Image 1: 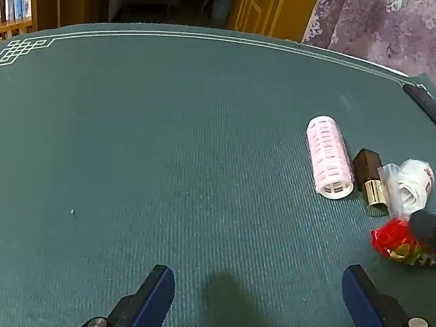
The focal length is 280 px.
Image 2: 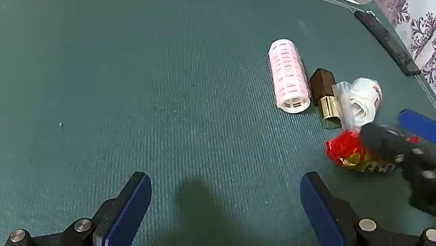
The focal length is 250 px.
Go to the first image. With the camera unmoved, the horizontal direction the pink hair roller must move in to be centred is left.
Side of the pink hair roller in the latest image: right.
